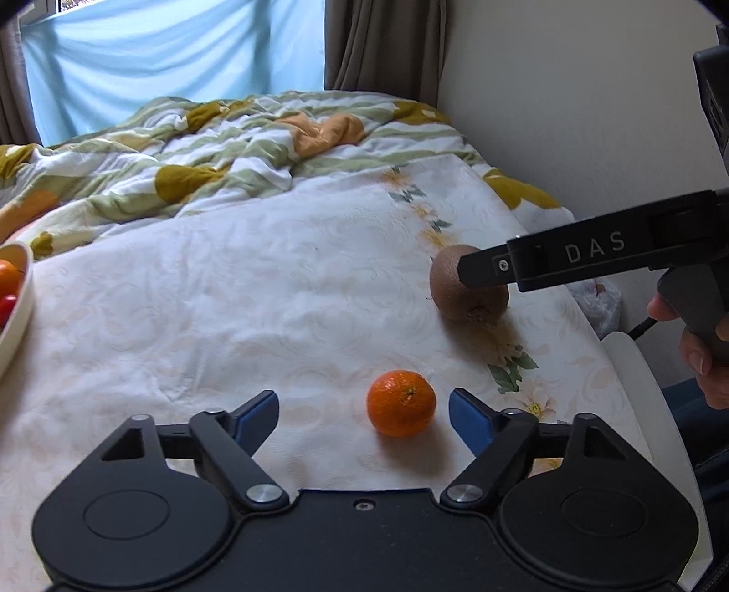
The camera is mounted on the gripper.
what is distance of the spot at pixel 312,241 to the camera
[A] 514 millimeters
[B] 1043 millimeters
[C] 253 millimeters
C

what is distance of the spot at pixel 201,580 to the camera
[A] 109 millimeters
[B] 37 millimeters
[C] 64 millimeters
B

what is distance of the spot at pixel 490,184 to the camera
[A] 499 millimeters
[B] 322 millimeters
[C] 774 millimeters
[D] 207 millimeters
A

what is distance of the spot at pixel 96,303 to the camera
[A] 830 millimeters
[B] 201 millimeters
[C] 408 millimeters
B

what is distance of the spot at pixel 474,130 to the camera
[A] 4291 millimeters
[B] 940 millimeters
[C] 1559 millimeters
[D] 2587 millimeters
B

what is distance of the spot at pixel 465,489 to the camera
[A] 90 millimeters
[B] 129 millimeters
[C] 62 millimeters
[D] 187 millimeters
C

